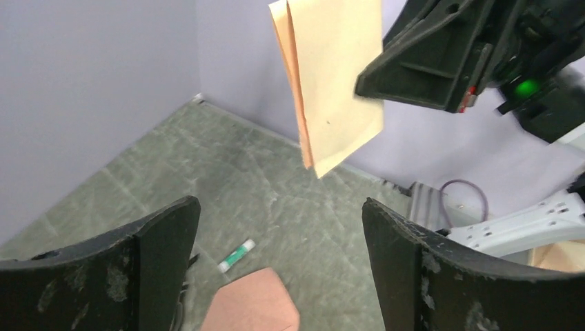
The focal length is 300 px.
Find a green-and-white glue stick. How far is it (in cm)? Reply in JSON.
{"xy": [246, 246], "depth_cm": 60.9}
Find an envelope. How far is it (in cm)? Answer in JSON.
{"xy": [328, 30], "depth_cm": 15.2}
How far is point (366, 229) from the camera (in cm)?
14.0
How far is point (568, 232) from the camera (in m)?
0.41
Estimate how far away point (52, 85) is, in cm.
51.5
